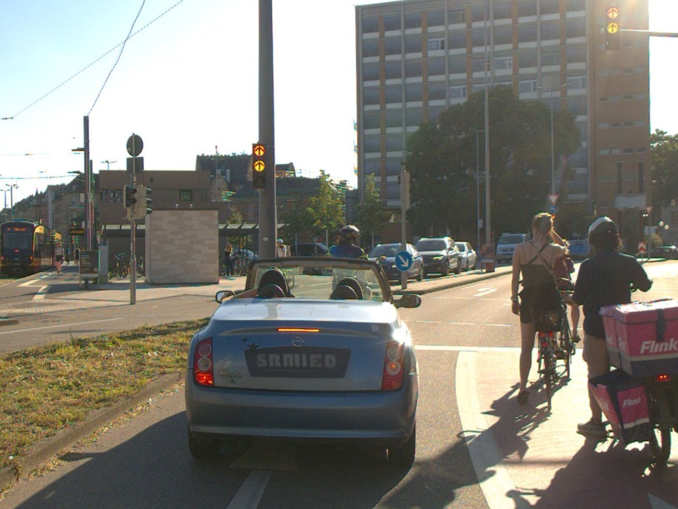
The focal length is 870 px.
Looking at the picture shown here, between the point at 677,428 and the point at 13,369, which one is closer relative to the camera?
the point at 677,428

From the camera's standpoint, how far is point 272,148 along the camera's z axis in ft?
53.8

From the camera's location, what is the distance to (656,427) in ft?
20.4

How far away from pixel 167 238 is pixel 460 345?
2240 cm

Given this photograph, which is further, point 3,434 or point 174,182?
point 174,182

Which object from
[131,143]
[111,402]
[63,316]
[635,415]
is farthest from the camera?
[131,143]

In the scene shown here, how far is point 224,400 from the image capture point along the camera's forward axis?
18.8 feet

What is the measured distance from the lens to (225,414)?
5.72 meters

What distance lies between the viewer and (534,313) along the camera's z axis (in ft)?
28.7

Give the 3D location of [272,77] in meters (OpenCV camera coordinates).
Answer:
(-1.26, -3.19, 16.39)

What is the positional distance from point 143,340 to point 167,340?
0.33 m

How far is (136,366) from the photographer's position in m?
9.92

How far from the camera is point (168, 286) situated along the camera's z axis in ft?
102

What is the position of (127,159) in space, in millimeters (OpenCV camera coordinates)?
(-6003, -2574, 24400)

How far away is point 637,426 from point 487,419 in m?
1.92

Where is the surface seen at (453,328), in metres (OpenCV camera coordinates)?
(2.10, 1.29, 16.16)

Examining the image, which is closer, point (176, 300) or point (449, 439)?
point (449, 439)

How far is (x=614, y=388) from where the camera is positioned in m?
6.22

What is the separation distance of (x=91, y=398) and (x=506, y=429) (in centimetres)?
374

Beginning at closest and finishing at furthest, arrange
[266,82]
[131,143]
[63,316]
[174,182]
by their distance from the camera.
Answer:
[266,82]
[63,316]
[131,143]
[174,182]

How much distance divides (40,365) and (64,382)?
130 cm

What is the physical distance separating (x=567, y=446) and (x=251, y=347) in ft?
8.93

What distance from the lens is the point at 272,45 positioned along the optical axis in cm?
1643
